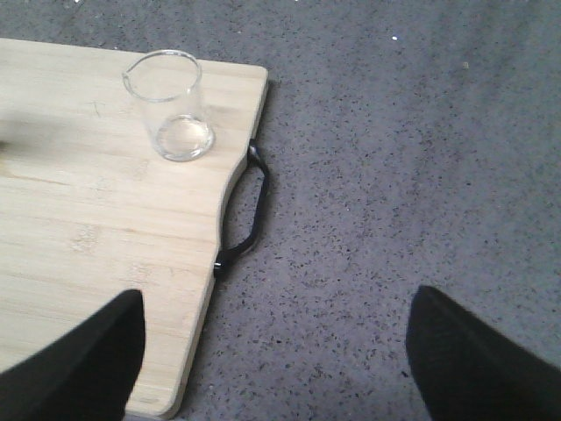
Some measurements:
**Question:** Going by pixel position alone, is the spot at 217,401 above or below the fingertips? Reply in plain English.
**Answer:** In the picture, the spot at 217,401 is below the fingertips.

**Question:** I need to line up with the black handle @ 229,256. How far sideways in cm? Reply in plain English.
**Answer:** Best guess: 3.3 cm left.

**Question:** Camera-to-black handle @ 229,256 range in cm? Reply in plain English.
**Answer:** Around 26.9 cm.

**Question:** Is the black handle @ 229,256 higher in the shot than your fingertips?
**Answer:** Yes.

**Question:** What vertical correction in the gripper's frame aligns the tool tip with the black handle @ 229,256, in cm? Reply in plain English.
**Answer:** Move the gripper 5.6 cm down.

